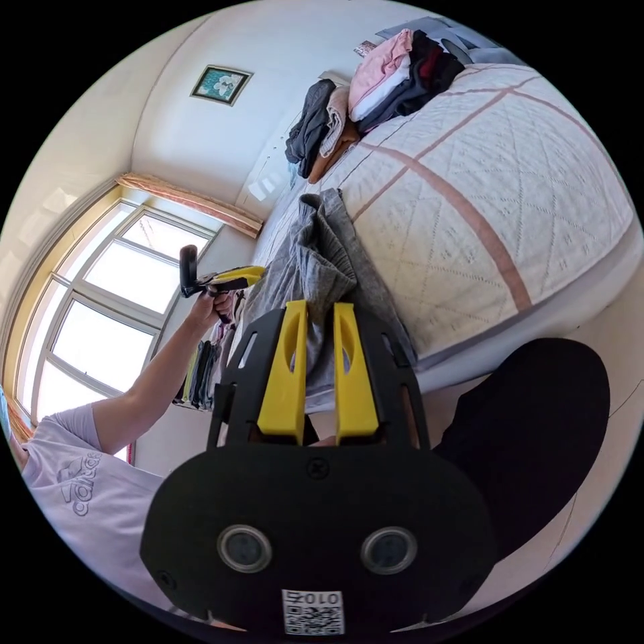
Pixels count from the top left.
- What distance is the surface at 200,202 from the camera at? Reply in plain English.
- Around 1.64 metres.
- Compute the depth of the surface at 185,190 in camera coordinates. Reply in plain English.
- About 1.57 metres.
- From the camera's point of view, which is nearer: the surface at 180,408 or the surface at 201,215? Reply in plain English.
- Should be the surface at 180,408.
- Please tell me the depth of the surface at 277,173 as seen from the camera. Reply in plain English.
- Close to 1.72 metres.
